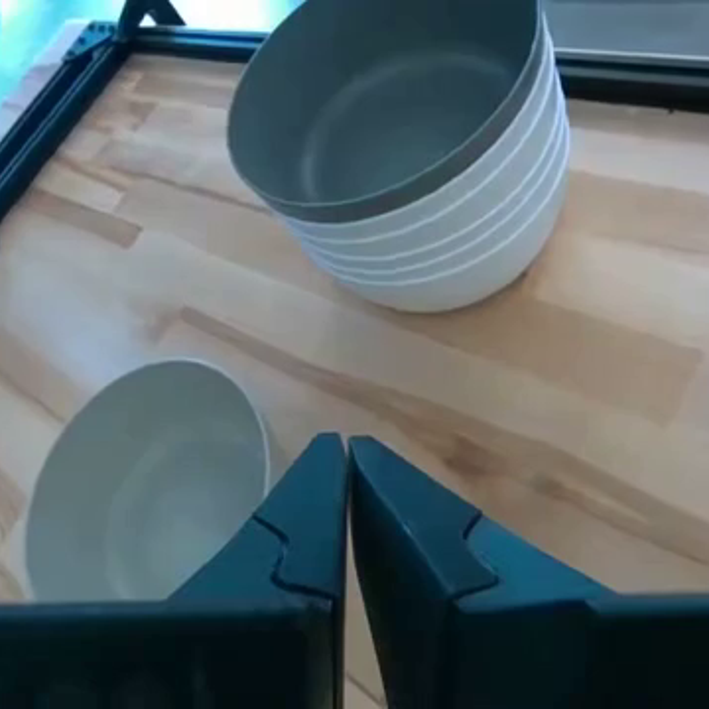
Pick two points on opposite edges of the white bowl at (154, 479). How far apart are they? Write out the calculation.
Physical size ≈ 15.6 cm
Edges: (33, 596), (240, 389)
Size in pixels = √((240 − 33)² + (596 − 389)²) = 293 px
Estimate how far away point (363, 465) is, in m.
0.09
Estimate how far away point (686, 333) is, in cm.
31.2
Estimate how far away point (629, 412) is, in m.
0.31
